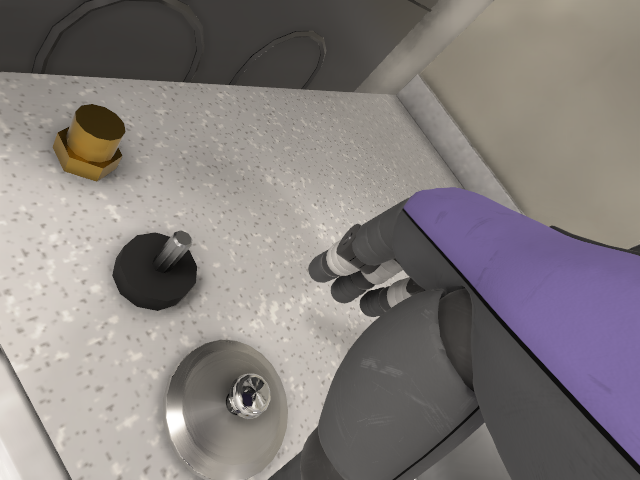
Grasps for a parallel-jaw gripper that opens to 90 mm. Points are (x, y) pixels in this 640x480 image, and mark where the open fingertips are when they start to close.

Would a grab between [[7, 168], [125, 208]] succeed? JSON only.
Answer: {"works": false, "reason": "misses"}

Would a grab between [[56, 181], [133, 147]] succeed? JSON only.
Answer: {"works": true}

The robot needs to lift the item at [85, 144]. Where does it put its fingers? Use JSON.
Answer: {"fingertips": [[30, 128], [136, 172]]}

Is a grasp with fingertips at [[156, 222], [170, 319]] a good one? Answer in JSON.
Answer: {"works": true}

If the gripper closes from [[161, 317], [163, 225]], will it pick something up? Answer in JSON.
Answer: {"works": true}

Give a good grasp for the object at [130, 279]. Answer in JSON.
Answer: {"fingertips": [[106, 230], [207, 302]]}

